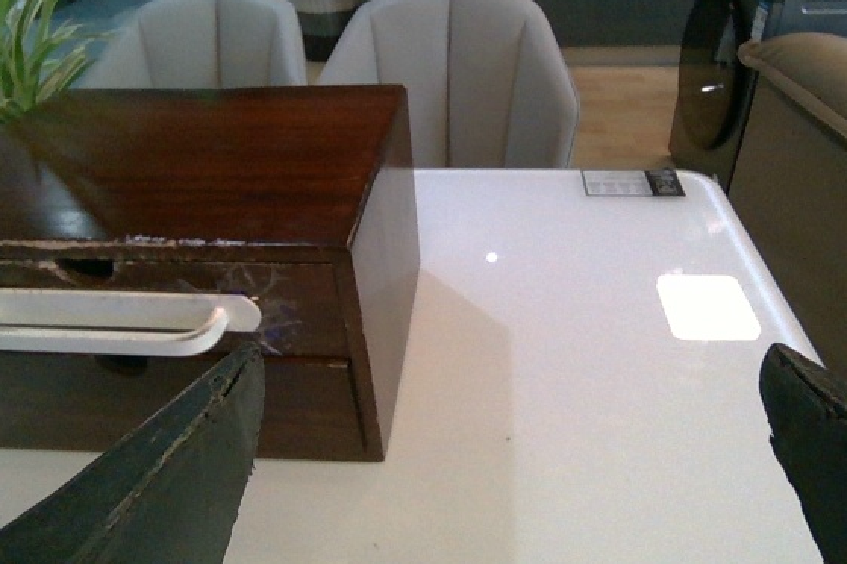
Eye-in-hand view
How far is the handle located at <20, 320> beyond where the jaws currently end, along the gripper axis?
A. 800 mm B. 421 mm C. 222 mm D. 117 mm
C. 222 mm
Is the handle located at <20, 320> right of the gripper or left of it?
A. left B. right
A. left
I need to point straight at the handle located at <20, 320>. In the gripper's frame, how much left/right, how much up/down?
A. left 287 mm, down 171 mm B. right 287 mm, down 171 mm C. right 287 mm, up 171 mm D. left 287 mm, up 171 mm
A. left 287 mm, down 171 mm
